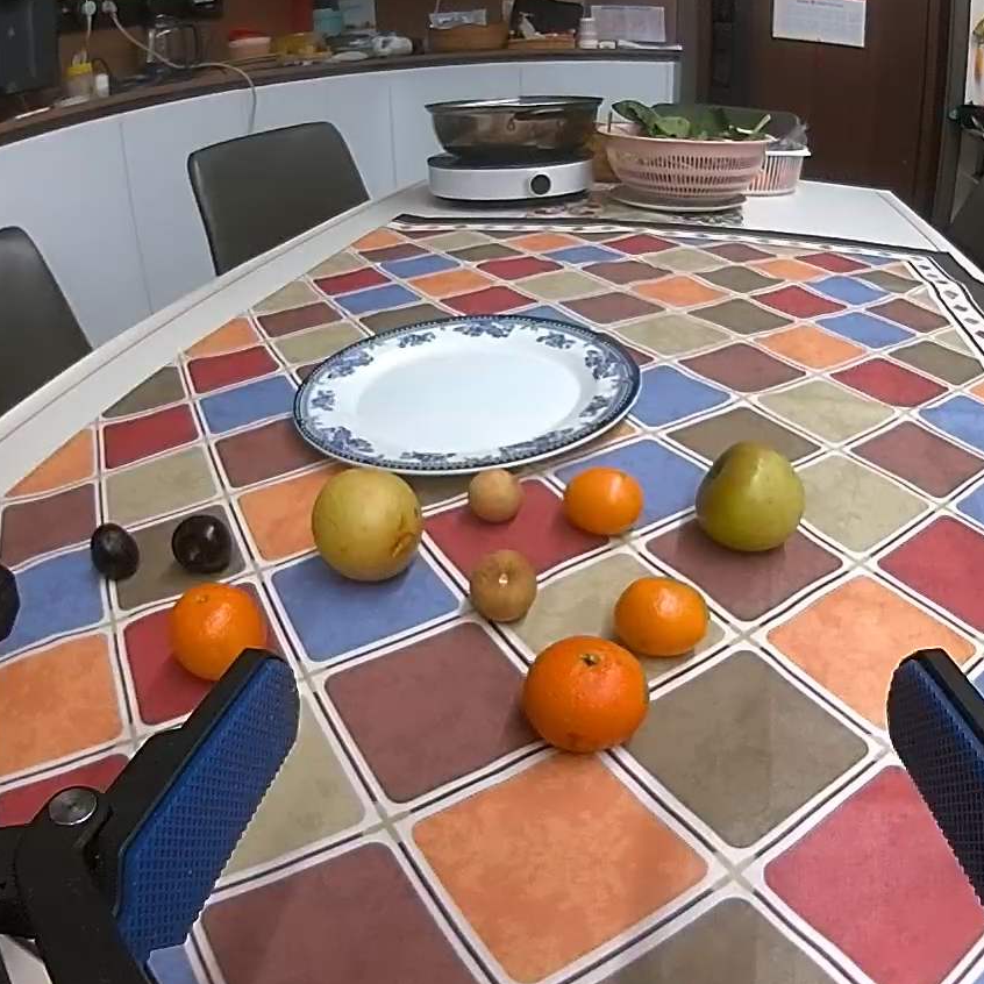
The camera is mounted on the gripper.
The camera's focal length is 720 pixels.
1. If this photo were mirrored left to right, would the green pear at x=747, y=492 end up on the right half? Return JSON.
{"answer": "no"}
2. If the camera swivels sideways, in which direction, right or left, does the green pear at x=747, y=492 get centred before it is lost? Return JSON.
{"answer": "right"}
